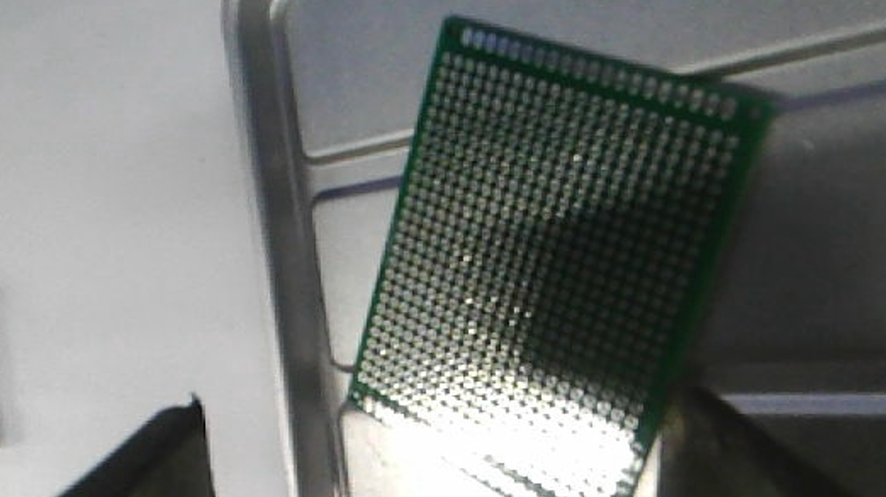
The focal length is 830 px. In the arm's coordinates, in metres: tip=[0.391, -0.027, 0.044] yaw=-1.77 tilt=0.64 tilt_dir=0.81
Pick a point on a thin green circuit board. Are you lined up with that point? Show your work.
Thin green circuit board: pixel (571, 190)
Where the gripper would land if it went straight down: (546, 406)
Offset right in the image ≈ 0.007 m
Offset up in the image ≈ 0.038 m
Image right, in the arm's axes = (cos(yaw), sin(yaw)) = (cos(-1.77), sin(-1.77)) = (-0.198, -0.980)
Image up, in the arm's axes = (-sin(yaw), cos(yaw)) = (0.980, -0.198)
Move = offset right * image right + offset up * image up = 0.007 * (-0.198, -0.980) + 0.038 * (0.980, -0.198) = (0.036, -0.014) m
New position = tip + move = (0.391, -0.027) + (0.036, -0.014) = (0.427, -0.041) m
Distance to move = sqrt(0.036^2 + (-0.014)^2) = 0.039 m
Lined up (within 0.02 m)? 0.039 >= 0.02, so no
